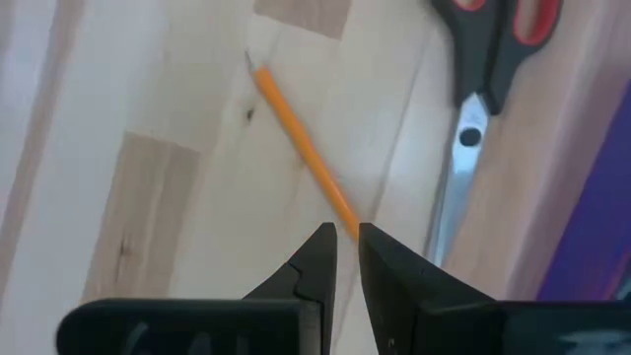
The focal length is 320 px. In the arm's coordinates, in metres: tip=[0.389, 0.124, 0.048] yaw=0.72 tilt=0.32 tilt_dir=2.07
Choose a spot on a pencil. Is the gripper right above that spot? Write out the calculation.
Pencil: pixel (302, 148)
Spot straight below the gripper: (328, 209)
Gap right in the image ≈ -0.014 m
Gap up in the image ≈ 0.032 m
Image right, in the arm's axes = (cos(yaw), sin(yaw)) = (cos(0.72), sin(0.72)) = (0.752, 0.659)
Image up, in the arm's axes = (-sin(yaw), cos(yaw)) = (-0.659, 0.752)
Move = gap right · image right + gap up · image up = -0.014 · (0.752, 0.659) + 0.032 · (-0.659, 0.752) = (-0.032, 0.015) m
Target = tip + move = (0.389, 0.124) + (-0.032, 0.015) = (0.357, 0.139) m
Distance to move = √((-0.032)² + 0.015²) = 0.035 m
Lined up (within 0.02 m)? 0.035 ≥ 0.02, so no
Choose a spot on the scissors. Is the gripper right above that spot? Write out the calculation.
Scissors: pixel (487, 59)
Spot straight below the gripper: (328, 209)
Gap right in the image ≈ 0.081 m
Gap up in the image ≈ 0.078 m
Image right, in the arm's axes = (cos(yaw), sin(yaw)) = (cos(0.72), sin(0.72)) = (0.752, 0.659)
Image up, in the arm's axes = (-sin(yaw), cos(yaw)) = (-0.659, 0.752)
Move = gap right · image right + gap up · image up = 0.081 · (0.752, 0.659) + 0.078 · (-0.659, 0.752) = (0.010, 0.112) m
Target = tip + move = (0.389, 0.124) + (0.010, 0.112) = (0.399, 0.236) m
Distance to move = √(0.010² + 0.112²) = 0.112 m
Lined up (within 0.02 m)? 0.112 ≥ 0.02, so no
